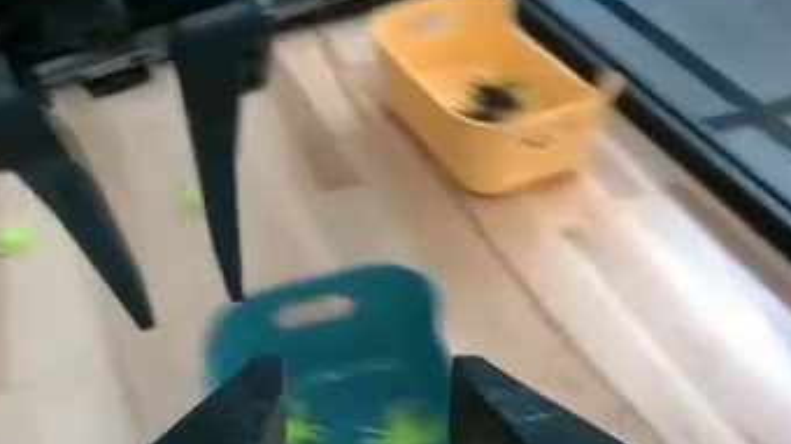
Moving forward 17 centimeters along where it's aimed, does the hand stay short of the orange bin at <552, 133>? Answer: Yes
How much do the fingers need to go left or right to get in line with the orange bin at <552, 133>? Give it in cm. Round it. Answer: Right: 12 centimeters
